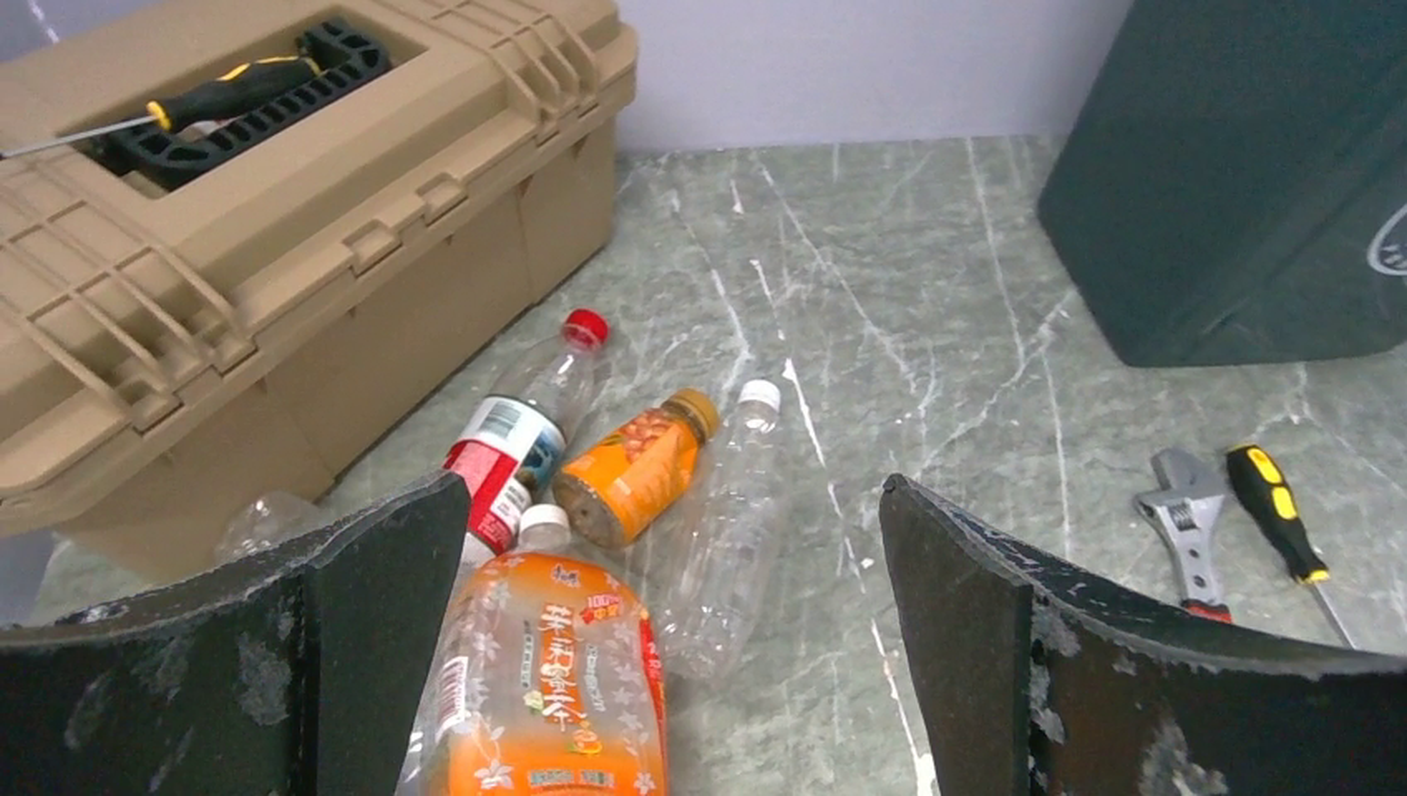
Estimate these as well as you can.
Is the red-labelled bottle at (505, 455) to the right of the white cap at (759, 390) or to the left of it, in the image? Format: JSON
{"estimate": "left"}
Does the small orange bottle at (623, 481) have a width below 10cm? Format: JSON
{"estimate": true}
